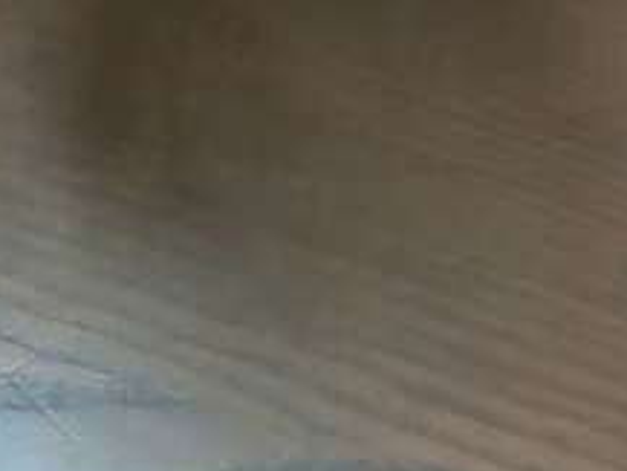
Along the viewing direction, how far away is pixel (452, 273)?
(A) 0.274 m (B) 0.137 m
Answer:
A
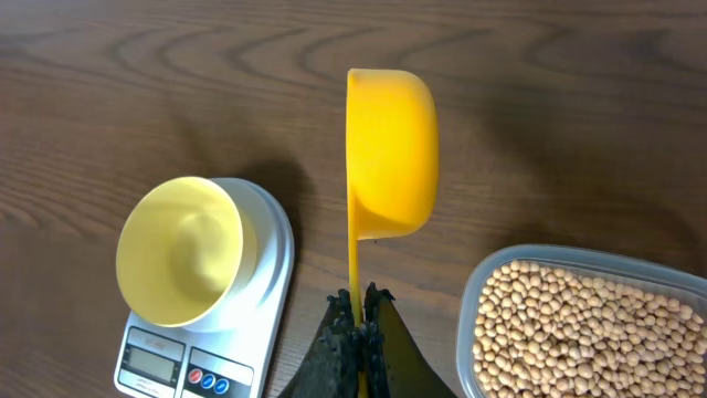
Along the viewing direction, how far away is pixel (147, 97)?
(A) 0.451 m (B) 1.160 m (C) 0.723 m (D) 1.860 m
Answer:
A
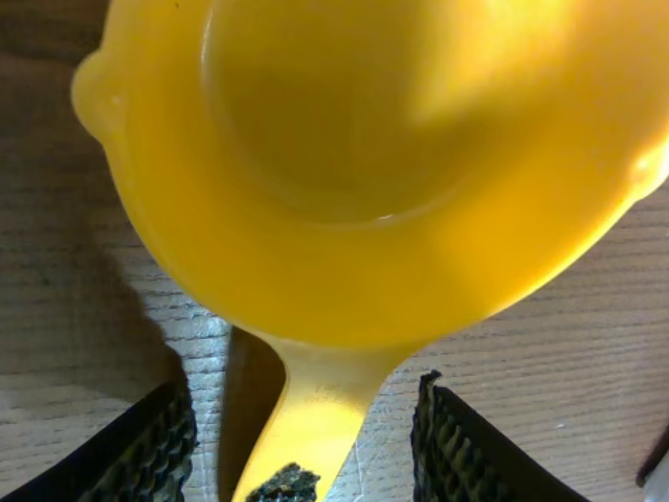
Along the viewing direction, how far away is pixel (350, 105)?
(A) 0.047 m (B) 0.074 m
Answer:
B
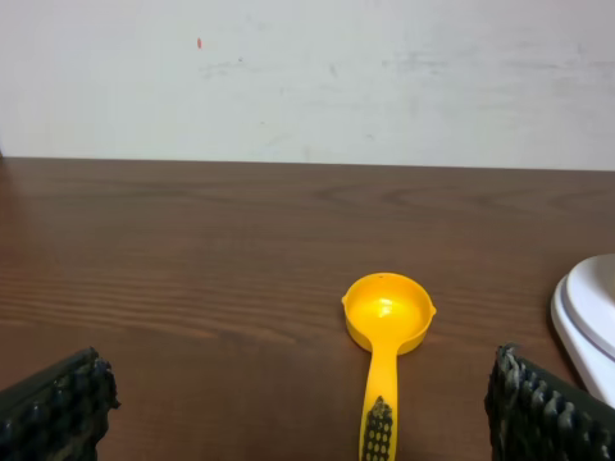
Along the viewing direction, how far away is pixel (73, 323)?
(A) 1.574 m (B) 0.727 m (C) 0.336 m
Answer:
C
